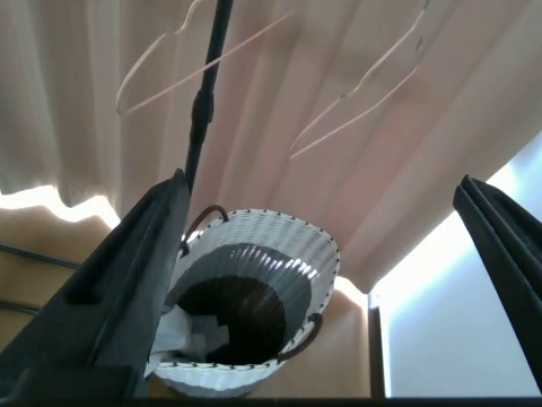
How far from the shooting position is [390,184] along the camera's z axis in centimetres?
102.9

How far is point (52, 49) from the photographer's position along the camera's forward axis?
0.788 metres

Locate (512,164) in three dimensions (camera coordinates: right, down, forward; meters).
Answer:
(0.590, -0.095, 0.841)

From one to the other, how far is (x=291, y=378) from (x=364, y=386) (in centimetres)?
24.5

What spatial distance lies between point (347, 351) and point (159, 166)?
84.0 centimetres

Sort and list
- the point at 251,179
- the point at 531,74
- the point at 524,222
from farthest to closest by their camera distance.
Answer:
the point at 251,179
the point at 531,74
the point at 524,222

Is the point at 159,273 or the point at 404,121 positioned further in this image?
the point at 404,121

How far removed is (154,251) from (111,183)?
1.055 meters

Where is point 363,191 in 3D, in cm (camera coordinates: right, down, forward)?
(27.3, -3.4, 105.8)

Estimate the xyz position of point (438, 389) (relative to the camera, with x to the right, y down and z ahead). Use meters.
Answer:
(0.437, 0.484, 0.907)

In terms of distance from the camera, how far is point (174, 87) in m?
0.821

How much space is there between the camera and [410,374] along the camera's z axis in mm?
1019

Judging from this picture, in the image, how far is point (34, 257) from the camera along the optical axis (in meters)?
1.102

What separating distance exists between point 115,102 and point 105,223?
1.613ft

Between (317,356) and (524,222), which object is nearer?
(524,222)

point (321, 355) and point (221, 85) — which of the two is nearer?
point (221, 85)

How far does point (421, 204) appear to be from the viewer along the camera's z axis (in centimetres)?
104.9

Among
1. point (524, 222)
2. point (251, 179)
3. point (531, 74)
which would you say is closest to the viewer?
point (524, 222)

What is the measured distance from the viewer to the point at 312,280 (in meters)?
0.909

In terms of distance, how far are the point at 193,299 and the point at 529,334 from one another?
1022 mm

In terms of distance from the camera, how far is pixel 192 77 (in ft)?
2.634

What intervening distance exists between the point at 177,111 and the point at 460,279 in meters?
0.837

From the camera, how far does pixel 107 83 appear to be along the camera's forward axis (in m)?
0.844
